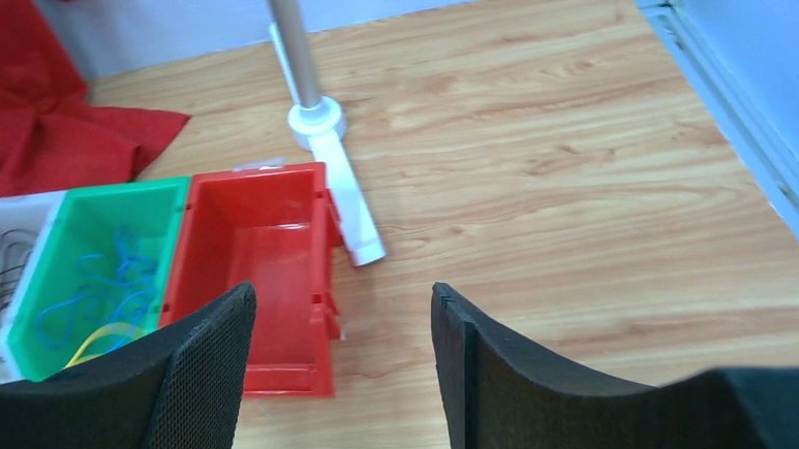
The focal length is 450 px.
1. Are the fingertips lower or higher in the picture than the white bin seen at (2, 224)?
Lower.
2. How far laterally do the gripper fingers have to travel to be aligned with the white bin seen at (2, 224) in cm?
Left by 33.9 centimetres.
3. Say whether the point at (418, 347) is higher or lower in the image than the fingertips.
Lower.
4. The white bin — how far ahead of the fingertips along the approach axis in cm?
19.9 centimetres.
